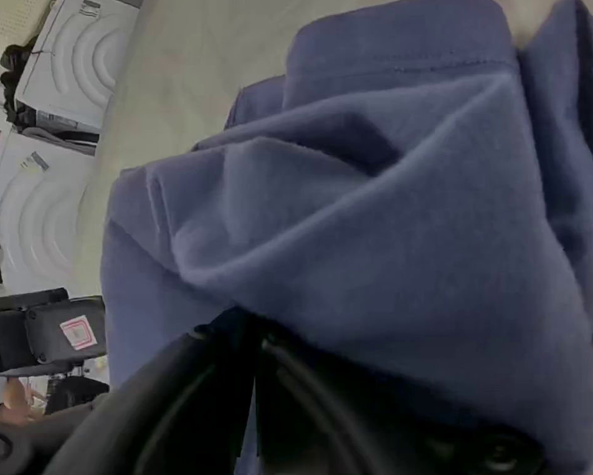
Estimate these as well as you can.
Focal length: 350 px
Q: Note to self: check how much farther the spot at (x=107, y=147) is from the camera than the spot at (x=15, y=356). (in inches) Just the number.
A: 20.5
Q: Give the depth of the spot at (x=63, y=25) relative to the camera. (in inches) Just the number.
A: 36.4
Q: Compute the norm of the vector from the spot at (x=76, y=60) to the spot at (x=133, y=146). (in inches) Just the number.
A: 36.1
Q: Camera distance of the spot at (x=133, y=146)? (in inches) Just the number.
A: 16.9
